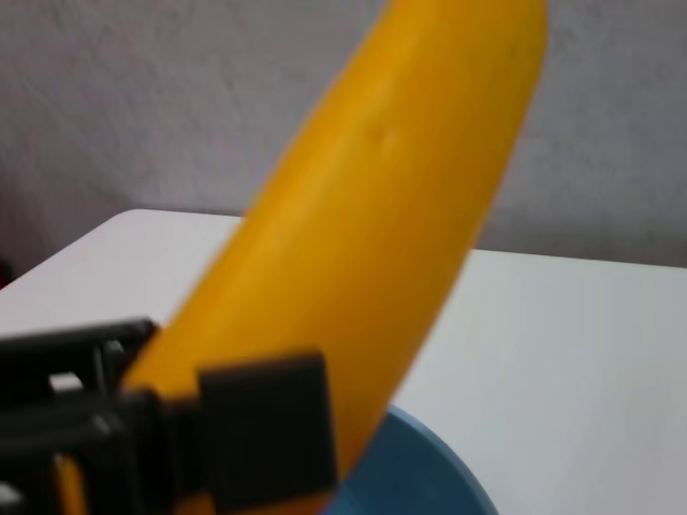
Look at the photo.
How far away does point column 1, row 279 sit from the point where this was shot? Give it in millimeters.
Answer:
1150
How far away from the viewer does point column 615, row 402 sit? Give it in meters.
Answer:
0.407
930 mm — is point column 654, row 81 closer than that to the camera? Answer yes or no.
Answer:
yes
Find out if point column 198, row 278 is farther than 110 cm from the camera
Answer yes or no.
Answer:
no
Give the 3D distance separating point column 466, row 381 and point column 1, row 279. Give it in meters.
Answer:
0.983
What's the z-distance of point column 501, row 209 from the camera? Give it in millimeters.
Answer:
605
